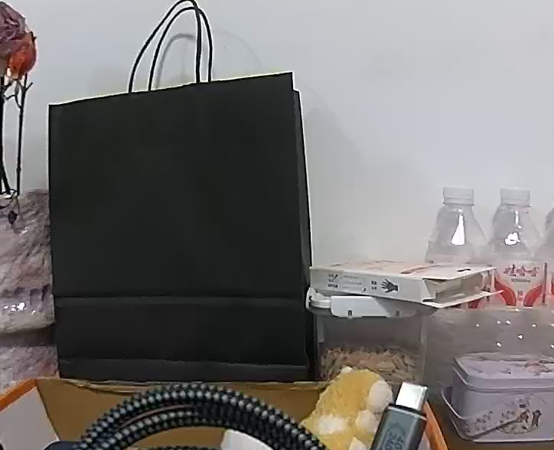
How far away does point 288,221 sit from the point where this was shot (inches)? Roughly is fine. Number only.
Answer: 20
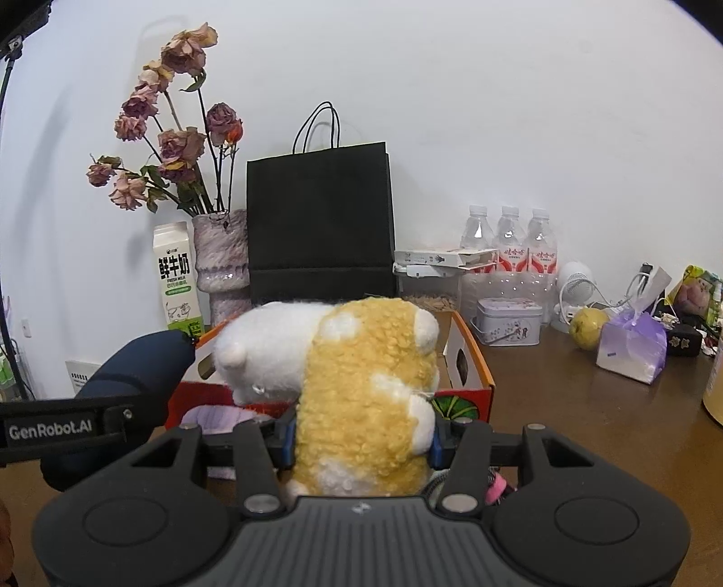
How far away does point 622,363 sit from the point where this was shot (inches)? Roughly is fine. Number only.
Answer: 14
